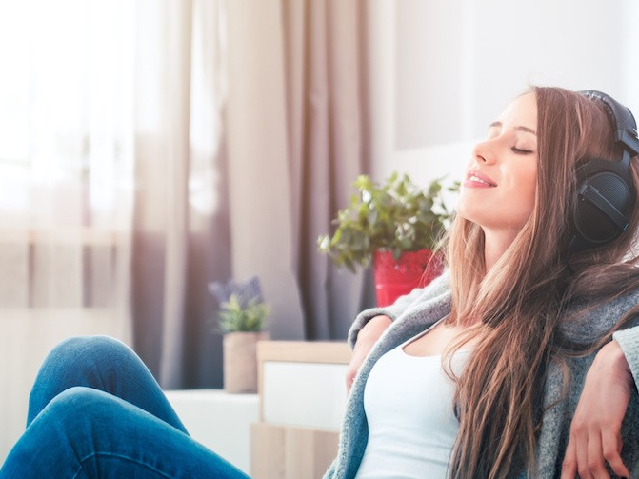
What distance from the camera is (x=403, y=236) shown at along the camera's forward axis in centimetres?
164

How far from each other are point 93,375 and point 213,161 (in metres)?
1.14

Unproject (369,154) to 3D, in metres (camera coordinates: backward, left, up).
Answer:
(-2.34, -0.14, 0.24)

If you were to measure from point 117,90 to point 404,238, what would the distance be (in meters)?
0.82

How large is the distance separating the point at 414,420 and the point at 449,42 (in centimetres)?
133

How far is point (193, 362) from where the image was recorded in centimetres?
216

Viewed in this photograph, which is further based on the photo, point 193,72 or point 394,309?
point 193,72

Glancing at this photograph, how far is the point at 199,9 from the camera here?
214 cm

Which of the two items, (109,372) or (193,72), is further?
(193,72)

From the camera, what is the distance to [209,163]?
7.04ft

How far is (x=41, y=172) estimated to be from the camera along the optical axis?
1.89 m

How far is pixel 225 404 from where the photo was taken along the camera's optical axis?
5.87ft

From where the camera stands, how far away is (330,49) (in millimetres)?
2331

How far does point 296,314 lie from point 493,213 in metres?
1.18

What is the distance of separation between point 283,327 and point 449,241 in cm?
103

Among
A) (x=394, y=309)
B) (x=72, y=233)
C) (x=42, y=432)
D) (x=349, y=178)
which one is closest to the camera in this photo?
(x=42, y=432)

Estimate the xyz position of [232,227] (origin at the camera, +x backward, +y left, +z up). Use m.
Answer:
(-2.14, 0.22, 0.03)

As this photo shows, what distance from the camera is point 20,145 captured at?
6.14 feet

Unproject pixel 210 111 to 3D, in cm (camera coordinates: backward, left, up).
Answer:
(-215, 27, 32)

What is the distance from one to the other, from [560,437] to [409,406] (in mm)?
171

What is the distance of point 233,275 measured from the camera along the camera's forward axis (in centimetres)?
214

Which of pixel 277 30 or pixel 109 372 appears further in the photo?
pixel 277 30

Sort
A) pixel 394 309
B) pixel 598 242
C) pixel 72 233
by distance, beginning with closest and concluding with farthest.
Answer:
pixel 598 242 < pixel 394 309 < pixel 72 233
